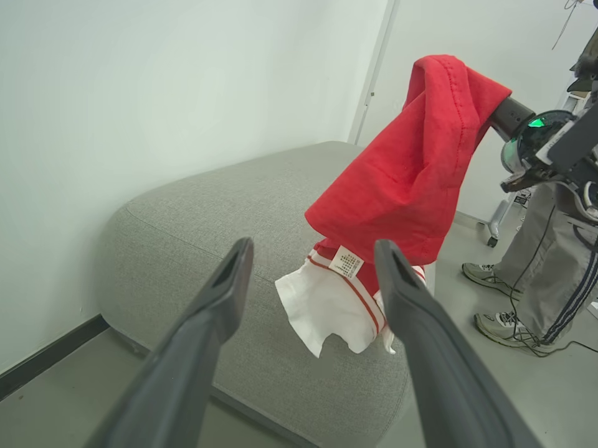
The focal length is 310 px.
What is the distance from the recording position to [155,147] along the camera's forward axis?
0.610m

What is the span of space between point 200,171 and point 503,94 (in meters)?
0.655

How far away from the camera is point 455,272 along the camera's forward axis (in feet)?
4.207

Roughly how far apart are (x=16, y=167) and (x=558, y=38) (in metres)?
2.126

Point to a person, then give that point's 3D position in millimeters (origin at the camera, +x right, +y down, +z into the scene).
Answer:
(537, 274), at (739, 155, 881)

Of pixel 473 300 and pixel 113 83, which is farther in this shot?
pixel 473 300

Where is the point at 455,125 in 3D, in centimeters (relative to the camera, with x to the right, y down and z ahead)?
(12.8, -8.1, 24.3)

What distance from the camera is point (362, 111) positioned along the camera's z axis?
1.919 meters

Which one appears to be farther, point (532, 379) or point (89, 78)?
point (532, 379)

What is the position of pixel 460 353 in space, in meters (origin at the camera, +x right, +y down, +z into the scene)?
(0.042, 0.034, 0.074)

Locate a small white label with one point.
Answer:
(346,261)

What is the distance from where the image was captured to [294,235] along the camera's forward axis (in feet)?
1.669

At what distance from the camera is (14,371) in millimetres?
504

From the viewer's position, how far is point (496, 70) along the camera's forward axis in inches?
61.44

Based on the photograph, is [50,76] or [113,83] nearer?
[50,76]

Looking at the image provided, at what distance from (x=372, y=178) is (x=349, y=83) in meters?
1.489

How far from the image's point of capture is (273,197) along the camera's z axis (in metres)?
0.611

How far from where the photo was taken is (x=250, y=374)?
1.459 feet

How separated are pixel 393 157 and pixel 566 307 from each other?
859 mm
